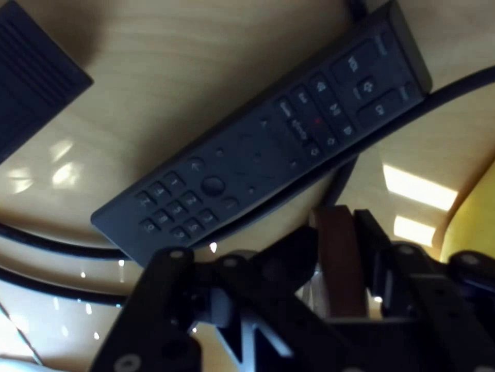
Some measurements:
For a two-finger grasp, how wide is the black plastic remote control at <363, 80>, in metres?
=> 0.043 metres
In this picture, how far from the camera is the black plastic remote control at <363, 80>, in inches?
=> 6.2 inches
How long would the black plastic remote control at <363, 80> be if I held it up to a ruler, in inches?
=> 6.7 inches
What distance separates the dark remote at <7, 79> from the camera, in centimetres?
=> 14.3 centimetres
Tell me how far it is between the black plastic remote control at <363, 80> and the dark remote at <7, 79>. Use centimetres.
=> 13.9 centimetres
